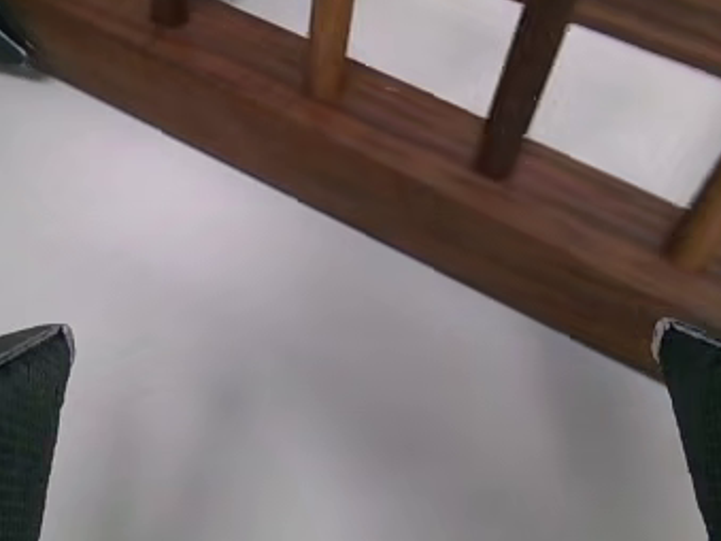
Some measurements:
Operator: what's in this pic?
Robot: A close-up of a brown wooden frame with upright pegs on a pale surface, with dark gripper fingers at the left and right edges.
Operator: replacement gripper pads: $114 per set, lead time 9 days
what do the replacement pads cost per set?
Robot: $114
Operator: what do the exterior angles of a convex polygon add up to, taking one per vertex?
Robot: They always add up to 360 degrees.
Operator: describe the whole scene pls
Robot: A brown wooden frame with upright pegs or slats runs diagonally across the upper part of the view, over a whitish-grey surface. Two dark gripper fingers with pale edges poke in from the left and right sides. The area between the fingers is empty, and the image is a bit blurry.
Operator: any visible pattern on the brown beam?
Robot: Streaky wood grain
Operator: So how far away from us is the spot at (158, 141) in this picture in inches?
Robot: 7.4 inches
